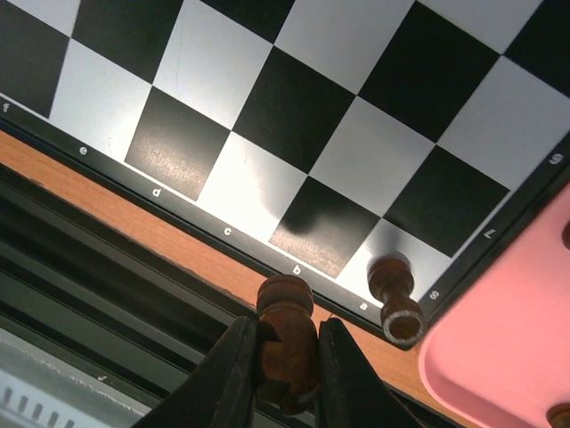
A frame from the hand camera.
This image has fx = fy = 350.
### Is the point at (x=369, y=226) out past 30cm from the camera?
No

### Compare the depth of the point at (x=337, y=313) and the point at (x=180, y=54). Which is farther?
Between the point at (x=180, y=54) and the point at (x=337, y=313), the one that lies farther from the camera is the point at (x=337, y=313).

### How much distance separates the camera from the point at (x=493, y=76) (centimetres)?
The point at (x=493, y=76) is at a depth of 10.8cm.

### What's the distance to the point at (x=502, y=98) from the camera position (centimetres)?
In camera coordinates, the point at (x=502, y=98) has a depth of 11.0cm.

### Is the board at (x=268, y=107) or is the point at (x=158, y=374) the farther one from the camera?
Of the two, the board at (x=268, y=107) and the point at (x=158, y=374), the farther is the point at (x=158, y=374).

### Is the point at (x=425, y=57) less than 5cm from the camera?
No

